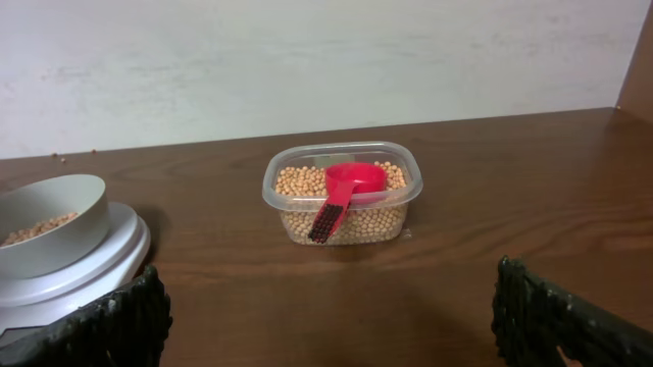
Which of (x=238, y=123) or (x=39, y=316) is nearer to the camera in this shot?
(x=39, y=316)

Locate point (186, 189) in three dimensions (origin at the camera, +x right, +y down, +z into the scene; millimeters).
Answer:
(-198, 11, 477)

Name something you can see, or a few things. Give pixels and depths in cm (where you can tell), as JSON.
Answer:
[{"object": "tub", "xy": [281, 199], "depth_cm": 30.8}, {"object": "bowl", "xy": [51, 220]}, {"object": "scale", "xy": [97, 267], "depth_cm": 30.0}]

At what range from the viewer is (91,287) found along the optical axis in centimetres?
29.5

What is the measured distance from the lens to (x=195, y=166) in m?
0.53

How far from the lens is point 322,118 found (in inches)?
23.77

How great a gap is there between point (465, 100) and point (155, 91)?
1.797 feet

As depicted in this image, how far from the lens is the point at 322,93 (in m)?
0.58

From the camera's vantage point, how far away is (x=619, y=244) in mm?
322

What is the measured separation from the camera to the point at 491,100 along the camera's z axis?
0.60 m

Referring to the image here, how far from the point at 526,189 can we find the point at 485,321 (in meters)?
0.22

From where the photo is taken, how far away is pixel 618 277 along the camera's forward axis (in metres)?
0.29

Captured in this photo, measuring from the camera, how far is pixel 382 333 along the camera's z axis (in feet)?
0.86

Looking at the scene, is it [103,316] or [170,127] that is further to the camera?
[170,127]

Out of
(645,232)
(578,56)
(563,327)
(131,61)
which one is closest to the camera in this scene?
(563,327)

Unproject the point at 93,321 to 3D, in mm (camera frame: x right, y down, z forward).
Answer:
(-50, 30, 71)

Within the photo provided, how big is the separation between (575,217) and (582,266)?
0.269 ft

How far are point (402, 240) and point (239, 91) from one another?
1.260ft
